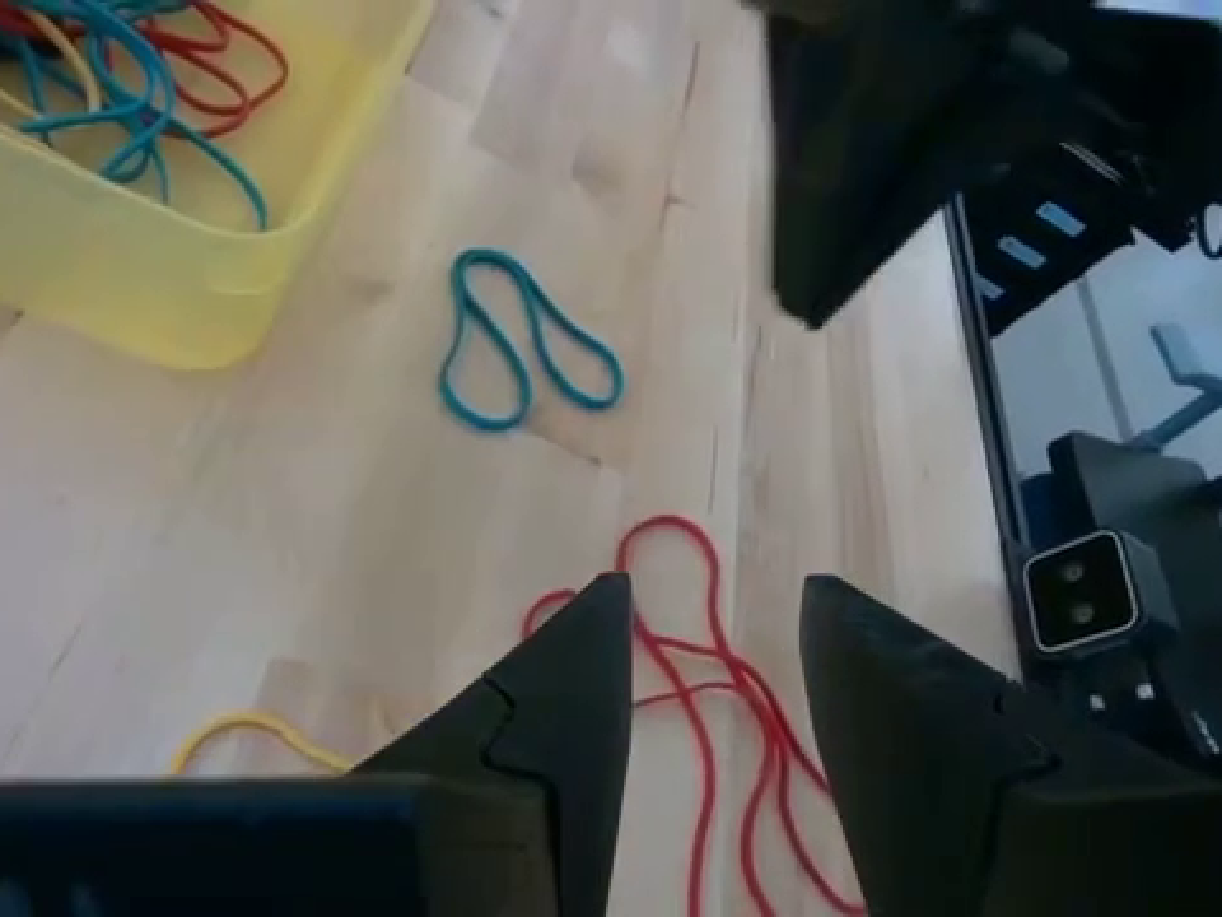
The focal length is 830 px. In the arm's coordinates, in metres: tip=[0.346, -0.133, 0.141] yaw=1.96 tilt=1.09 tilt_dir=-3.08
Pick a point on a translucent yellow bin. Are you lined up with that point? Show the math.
Translucent yellow bin: at (156, 276)
Going straight down, the gripper lands at: (403, 820)
Offset right in the picture ≈ -0.093 m
Offset up in the picture ≈ 0.101 m
Picture right, in the arm's axes = (cos(yaw), sin(yaw)) = (cos(1.96), sin(1.96)) = (-0.379, 0.925)
Picture up, in the arm's axes = (-sin(yaw), cos(yaw)) = (-0.925, -0.379)
Move = offset right × picture right + offset up × picture up = -0.093 × (-0.379, 0.925) + 0.101 × (-0.925, -0.379) = (-0.058, -0.124) m
New position = tip + move = (0.346, -0.133) + (-0.058, -0.124) = (0.288, -0.257) m
Distance to move = √((-0.058)² + (-0.124)²) = 0.137 m
Lined up (within 0.02 m)? 0.137 ≥ 0.02, so no
